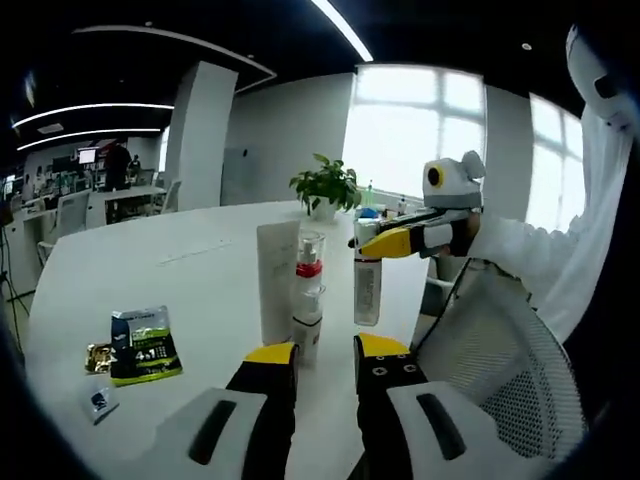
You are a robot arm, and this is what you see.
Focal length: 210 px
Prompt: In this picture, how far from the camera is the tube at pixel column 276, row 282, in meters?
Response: Approx. 0.213 m.

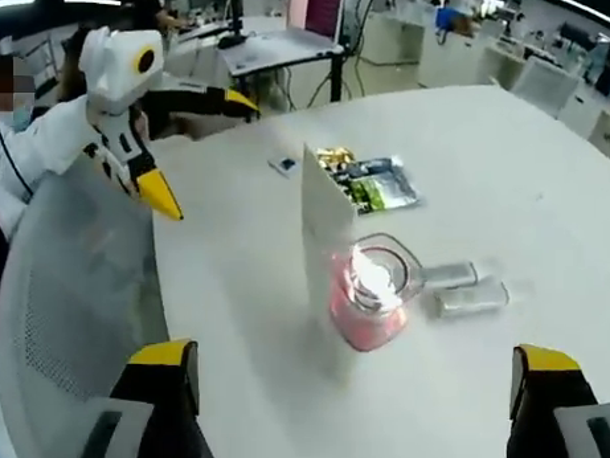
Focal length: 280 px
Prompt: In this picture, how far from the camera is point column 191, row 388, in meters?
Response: Approx. 0.084 m.

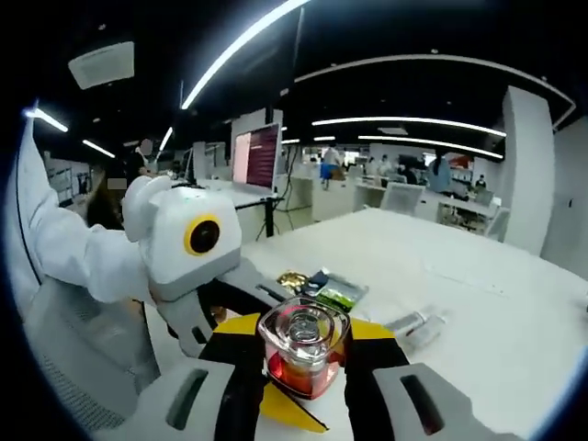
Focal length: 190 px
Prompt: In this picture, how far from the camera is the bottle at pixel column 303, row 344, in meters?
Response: Approx. 0.078 m.

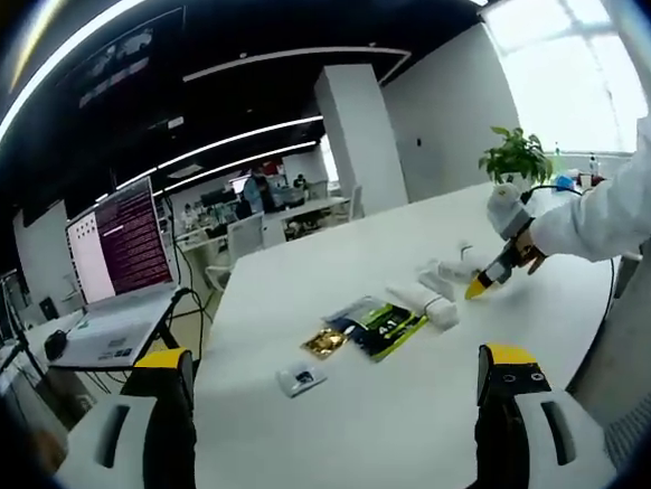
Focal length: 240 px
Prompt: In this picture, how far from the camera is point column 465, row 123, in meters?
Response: Approx. 2.430 m.

